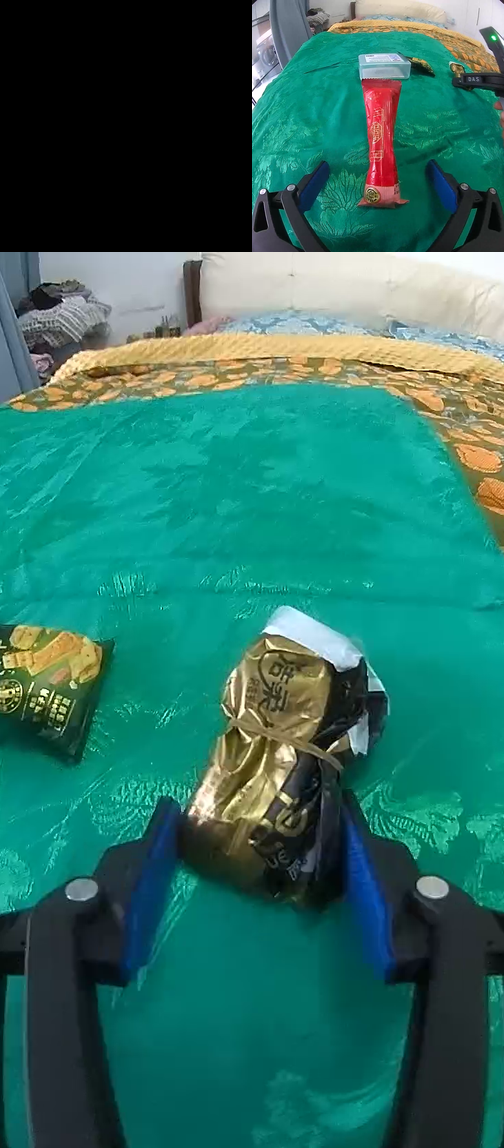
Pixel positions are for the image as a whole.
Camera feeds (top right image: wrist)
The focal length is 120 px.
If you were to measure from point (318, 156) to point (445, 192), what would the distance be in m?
0.126

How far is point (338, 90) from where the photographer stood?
0.611 feet

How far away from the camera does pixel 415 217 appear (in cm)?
7.7

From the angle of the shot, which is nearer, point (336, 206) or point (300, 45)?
point (336, 206)

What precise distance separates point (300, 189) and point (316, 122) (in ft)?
0.332

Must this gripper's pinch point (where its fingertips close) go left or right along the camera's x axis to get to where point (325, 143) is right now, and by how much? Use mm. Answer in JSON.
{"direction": "left", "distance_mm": 60}

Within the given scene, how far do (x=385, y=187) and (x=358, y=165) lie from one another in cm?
4.0

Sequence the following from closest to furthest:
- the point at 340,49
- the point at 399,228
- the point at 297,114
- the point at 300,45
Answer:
the point at 399,228
the point at 297,114
the point at 340,49
the point at 300,45

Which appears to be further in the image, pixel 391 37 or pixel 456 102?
pixel 391 37

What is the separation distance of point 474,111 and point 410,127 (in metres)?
0.134

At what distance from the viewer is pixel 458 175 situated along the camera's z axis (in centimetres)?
9.7

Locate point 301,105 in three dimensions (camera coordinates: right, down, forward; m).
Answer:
(-0.128, -0.036, 0.169)

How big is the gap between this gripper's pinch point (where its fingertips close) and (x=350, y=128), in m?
0.050

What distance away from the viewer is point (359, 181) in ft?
0.329

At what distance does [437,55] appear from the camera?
31.5 centimetres

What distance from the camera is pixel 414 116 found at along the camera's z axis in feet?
0.484

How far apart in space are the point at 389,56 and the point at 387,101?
14.9 centimetres

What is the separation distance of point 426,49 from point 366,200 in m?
0.467

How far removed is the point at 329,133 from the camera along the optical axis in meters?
0.134

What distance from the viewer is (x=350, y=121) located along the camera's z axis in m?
0.144

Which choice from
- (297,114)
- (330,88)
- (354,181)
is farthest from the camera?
(330,88)

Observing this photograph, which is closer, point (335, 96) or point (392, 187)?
point (392, 187)

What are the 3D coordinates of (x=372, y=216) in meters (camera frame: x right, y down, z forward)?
(-0.005, 0.078, 0.080)

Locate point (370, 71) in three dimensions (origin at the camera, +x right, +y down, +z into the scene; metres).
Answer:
(-0.013, -0.094, 0.188)

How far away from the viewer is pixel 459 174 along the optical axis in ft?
0.319

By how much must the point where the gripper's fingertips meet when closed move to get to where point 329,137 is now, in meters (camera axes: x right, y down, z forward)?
(-0.056, -0.027, 0.002)

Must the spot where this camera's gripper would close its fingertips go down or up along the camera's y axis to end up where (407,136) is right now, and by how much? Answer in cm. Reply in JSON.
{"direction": "up", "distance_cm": 2.8}
